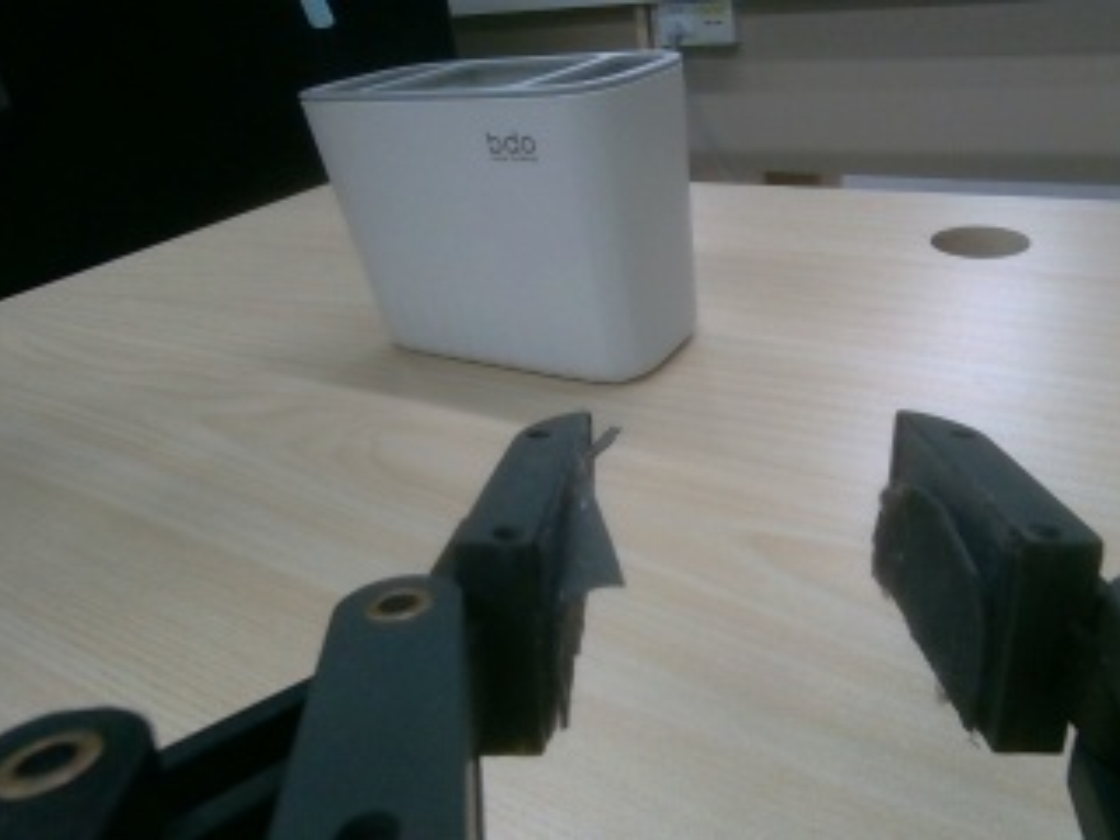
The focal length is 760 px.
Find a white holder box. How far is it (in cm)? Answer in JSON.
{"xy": [509, 169], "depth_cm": 26.1}
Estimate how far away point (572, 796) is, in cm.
15.9
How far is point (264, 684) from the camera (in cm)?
19.2
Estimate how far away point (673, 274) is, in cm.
30.0
